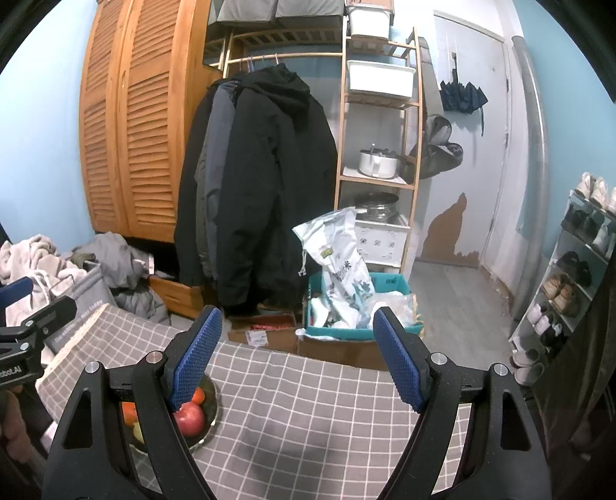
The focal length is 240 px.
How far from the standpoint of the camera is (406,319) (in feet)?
2.097

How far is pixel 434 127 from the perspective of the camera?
2.341 ft

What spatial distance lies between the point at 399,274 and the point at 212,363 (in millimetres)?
699

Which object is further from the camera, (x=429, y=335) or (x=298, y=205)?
(x=429, y=335)

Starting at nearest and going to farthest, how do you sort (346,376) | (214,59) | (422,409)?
(422,409), (346,376), (214,59)

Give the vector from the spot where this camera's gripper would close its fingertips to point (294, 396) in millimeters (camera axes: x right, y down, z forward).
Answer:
(-8, 263, 285)

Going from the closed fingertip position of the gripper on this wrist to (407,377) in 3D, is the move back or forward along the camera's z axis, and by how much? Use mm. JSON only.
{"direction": "back", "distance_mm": 60}

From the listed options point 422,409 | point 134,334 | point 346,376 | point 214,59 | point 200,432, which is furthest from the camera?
point 214,59

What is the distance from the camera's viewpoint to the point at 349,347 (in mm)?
651

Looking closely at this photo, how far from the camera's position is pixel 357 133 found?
98.4 cm

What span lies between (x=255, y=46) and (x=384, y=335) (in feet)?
4.365

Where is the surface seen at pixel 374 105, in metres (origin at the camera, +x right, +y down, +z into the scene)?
(0.342, -0.641, 0.878)

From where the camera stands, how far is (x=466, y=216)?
147.0 centimetres

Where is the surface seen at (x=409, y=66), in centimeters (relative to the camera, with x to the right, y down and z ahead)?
(50.3, -82.0, 74.3)

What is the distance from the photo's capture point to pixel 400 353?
0.079 metres

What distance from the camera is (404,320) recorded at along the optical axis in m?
0.642

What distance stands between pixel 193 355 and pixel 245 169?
61.8 centimetres

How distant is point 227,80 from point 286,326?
94.7 cm

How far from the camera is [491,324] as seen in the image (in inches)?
40.18

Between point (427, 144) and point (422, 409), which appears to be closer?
point (422, 409)

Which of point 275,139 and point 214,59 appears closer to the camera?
point 275,139

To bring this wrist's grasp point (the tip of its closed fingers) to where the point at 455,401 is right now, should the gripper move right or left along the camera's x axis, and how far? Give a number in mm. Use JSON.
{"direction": "right", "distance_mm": 47}

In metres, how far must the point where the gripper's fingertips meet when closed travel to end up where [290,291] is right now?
0.682

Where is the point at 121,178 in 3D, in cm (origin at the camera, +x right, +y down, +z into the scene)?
(-76.4, -30.5, 78.7)

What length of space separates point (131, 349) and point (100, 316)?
183 mm

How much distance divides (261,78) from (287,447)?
0.924m

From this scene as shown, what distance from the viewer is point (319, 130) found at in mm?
855
